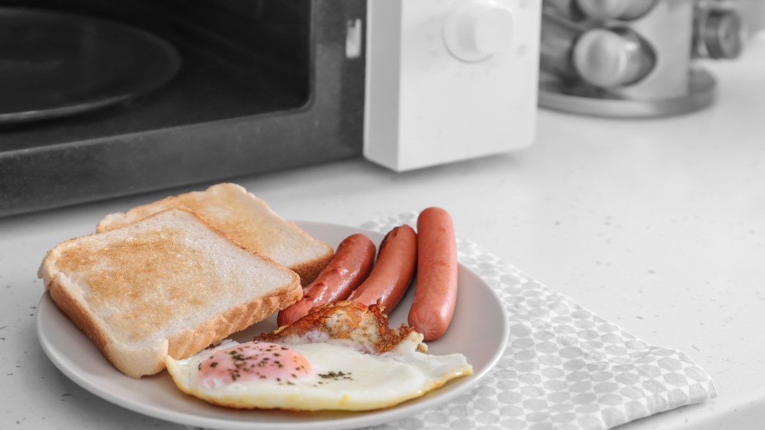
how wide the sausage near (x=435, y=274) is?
21 millimeters
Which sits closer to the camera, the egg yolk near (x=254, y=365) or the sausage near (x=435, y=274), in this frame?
the egg yolk
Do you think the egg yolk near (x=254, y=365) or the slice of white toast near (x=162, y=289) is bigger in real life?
the slice of white toast
